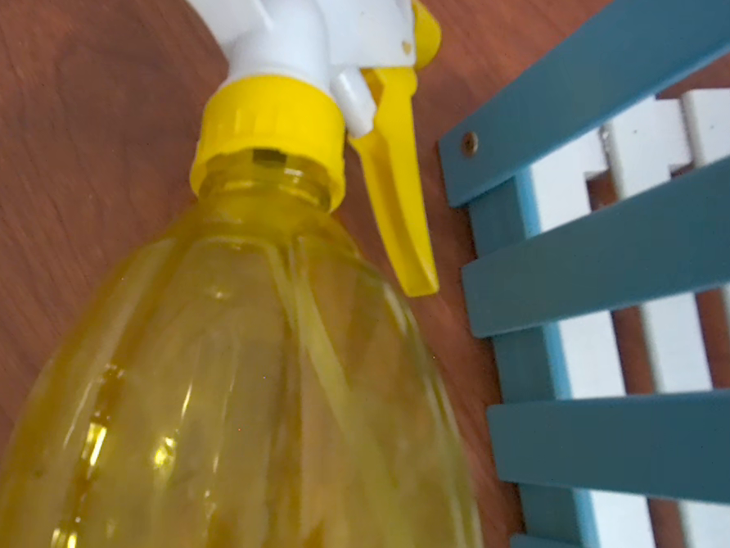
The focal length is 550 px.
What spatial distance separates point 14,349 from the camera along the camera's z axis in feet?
0.405

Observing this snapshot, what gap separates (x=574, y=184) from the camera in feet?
0.609

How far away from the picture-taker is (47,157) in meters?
0.139

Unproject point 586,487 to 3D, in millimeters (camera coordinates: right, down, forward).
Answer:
(52, 50, 147)

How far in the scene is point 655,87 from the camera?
0.131m

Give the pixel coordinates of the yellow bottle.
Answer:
[238, 491]

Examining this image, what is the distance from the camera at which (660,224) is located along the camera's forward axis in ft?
0.425

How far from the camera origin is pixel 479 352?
0.601ft

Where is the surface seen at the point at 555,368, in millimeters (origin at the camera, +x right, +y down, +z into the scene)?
(48, 25, 164)

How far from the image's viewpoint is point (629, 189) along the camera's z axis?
0.195m

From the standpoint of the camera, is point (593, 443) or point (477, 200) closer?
point (593, 443)

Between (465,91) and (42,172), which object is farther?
(465,91)

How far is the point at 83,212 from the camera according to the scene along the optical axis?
13.9 cm

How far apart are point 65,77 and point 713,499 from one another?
17.6 cm

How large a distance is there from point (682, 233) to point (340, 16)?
3.07 inches
